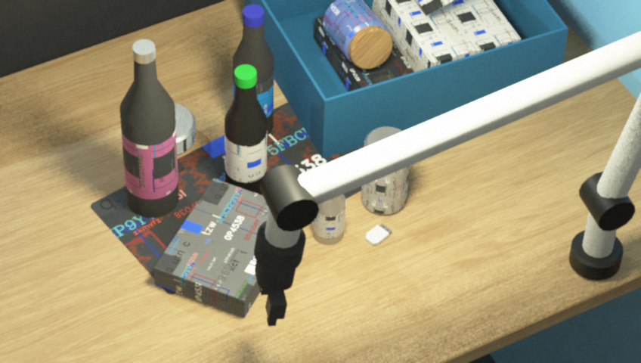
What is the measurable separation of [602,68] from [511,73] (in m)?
0.507

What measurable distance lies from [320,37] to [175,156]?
391 millimetres

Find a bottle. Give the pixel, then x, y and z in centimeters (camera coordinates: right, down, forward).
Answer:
(329, 221), at (1.3, 5.7, 264.9)

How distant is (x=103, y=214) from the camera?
2.714 meters

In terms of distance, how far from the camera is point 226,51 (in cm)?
295.0

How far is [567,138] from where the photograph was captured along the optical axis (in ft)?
9.321

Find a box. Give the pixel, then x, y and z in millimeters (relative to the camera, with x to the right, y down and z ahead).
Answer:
(216,249), at (-144, 95, 2625)

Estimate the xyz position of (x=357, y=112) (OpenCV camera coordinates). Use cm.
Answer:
(5.5, -10.1, 275.9)

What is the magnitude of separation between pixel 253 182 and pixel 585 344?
90.2 cm

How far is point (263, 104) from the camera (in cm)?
277.3

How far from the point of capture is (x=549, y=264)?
105.25 inches

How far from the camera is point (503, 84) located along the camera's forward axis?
2.856m

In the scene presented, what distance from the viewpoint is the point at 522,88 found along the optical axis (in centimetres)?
233.6

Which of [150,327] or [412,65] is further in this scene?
[412,65]

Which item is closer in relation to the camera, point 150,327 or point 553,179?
point 150,327

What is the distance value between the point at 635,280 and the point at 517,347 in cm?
97.3

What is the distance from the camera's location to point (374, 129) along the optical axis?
267.4cm

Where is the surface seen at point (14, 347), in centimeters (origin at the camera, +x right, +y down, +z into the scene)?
(-41.2, 22.4, 255.0)
